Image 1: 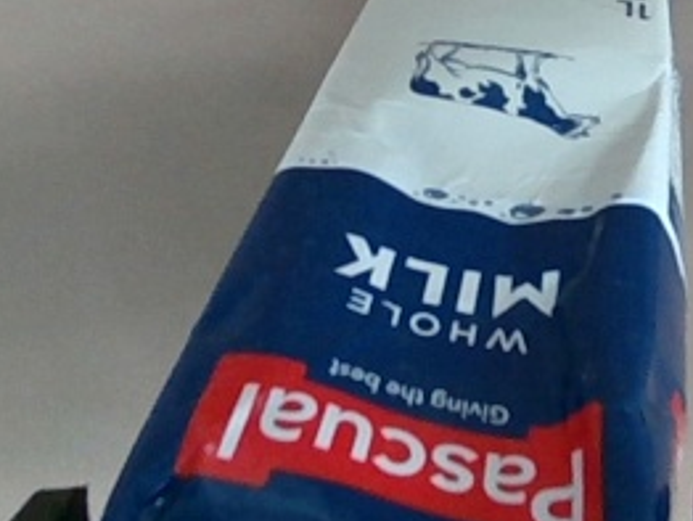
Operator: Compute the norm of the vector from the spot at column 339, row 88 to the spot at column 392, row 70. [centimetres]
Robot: 1.3
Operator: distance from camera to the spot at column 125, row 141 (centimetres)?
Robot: 32.1
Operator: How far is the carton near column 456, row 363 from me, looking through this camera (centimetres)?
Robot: 15.0
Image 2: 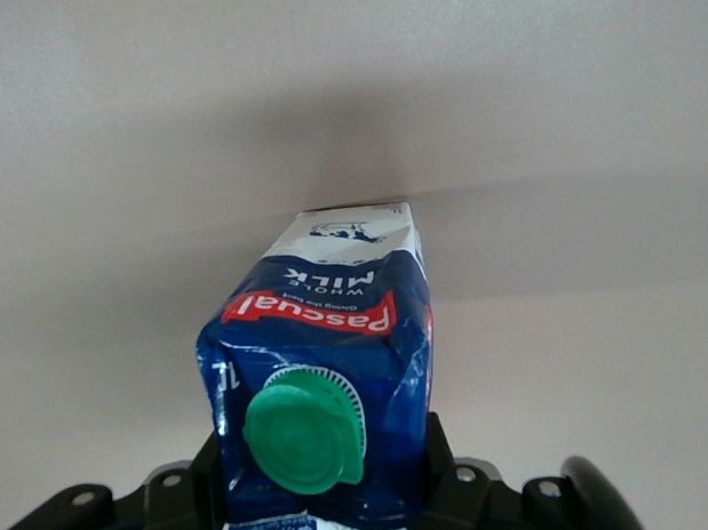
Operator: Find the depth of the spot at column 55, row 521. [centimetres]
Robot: 9.6
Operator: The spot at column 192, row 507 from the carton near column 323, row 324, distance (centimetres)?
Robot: 5.4
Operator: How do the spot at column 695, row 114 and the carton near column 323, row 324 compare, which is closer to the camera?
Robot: carton near column 323, row 324
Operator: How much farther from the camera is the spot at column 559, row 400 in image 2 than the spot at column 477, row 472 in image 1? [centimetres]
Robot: 20.4
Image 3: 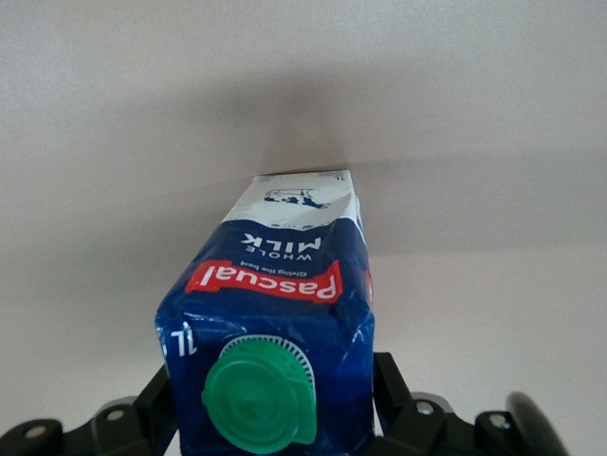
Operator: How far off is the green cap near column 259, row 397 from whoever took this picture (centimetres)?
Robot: 10.0
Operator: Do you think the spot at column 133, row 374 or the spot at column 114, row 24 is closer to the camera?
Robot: spot at column 114, row 24
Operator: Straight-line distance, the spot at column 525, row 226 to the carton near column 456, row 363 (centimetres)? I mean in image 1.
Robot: 3.4
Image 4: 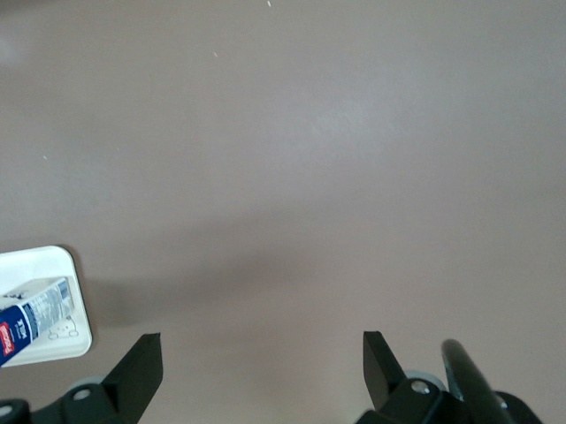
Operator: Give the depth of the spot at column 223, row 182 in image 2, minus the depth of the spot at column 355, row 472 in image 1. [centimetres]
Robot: 15.7
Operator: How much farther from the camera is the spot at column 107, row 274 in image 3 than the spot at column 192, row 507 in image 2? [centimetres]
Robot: 24.3
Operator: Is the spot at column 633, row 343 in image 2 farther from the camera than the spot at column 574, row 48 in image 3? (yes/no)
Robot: Yes.
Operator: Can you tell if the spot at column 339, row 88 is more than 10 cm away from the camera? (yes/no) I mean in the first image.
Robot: Yes.
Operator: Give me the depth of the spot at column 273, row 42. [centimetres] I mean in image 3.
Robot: 23.9
